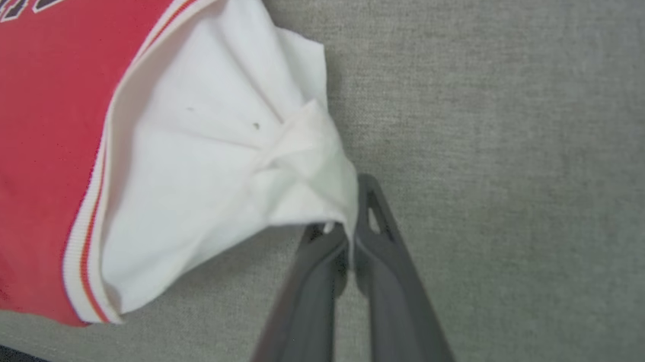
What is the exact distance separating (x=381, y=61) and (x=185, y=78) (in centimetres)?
7.6

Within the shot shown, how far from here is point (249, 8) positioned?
0.14 meters

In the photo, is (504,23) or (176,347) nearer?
(504,23)

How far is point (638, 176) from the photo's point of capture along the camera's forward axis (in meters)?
0.12

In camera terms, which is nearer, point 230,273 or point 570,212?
point 570,212

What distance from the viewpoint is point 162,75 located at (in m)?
0.14

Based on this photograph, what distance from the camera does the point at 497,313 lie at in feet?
0.44

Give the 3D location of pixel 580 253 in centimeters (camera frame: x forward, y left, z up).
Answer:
(12.6, -9.2, -2.6)

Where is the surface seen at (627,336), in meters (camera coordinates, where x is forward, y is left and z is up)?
(0.121, -0.106, -0.055)

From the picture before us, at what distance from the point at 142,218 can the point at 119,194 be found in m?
0.01

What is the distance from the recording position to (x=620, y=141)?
0.12 metres

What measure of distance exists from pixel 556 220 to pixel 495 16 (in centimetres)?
8.2

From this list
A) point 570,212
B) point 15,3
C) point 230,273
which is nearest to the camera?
point 570,212

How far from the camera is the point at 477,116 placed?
13.8 centimetres

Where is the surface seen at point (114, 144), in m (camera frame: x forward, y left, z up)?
(0.140, 0.077, 0.014)

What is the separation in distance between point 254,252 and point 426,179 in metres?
0.08

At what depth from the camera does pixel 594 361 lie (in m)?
0.12

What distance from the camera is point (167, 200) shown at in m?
0.14

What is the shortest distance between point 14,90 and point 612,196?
26.6 centimetres

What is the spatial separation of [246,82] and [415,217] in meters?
0.08

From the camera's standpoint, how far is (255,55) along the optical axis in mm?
136

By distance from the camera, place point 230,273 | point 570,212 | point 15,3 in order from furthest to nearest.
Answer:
point 15,3, point 230,273, point 570,212

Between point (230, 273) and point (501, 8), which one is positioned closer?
point (501, 8)
